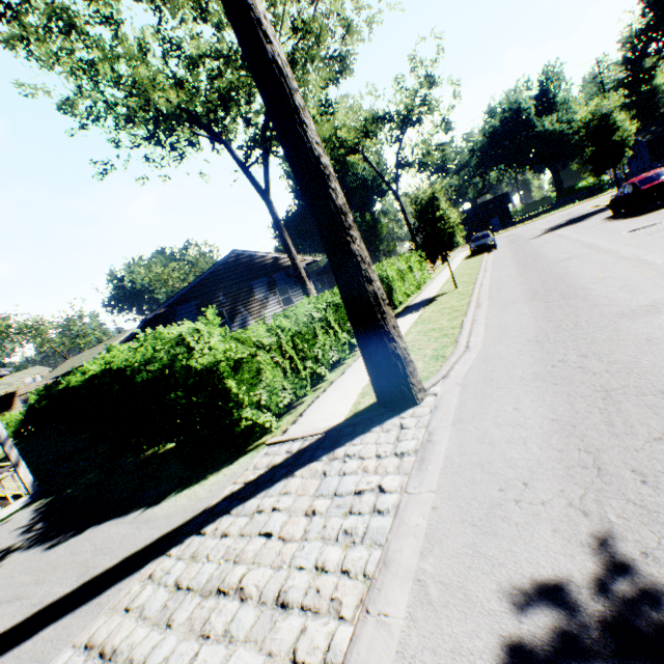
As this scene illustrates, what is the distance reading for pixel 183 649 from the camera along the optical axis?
292 cm

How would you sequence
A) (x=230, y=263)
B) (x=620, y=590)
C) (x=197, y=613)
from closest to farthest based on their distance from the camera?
(x=620, y=590) < (x=197, y=613) < (x=230, y=263)

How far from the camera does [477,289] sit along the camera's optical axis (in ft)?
44.0

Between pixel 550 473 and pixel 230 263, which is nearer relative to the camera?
pixel 550 473

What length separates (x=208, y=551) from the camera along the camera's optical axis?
4148mm

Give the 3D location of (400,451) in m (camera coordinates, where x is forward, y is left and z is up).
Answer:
(4.60, -0.96, -1.66)

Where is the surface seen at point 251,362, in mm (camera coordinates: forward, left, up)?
(7129, 1727, -657)

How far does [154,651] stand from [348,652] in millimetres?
1941

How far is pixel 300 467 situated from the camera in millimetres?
5230

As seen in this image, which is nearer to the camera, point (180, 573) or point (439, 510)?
point (439, 510)

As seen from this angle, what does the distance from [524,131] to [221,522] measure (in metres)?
73.8

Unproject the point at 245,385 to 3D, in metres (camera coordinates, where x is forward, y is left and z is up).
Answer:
(6.78, 1.77, -1.09)

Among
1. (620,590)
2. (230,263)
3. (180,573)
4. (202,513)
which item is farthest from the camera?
(230,263)

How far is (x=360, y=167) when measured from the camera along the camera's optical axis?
71.1 m

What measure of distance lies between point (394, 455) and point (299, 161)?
4706mm

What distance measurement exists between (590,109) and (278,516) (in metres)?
35.5

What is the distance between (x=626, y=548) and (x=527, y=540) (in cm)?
63

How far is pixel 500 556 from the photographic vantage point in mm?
2678

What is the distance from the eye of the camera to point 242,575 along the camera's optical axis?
3496 mm

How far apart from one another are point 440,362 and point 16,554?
360 inches

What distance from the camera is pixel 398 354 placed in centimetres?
572

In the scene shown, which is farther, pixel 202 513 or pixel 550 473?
pixel 202 513

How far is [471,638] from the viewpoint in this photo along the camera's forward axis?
2225 mm
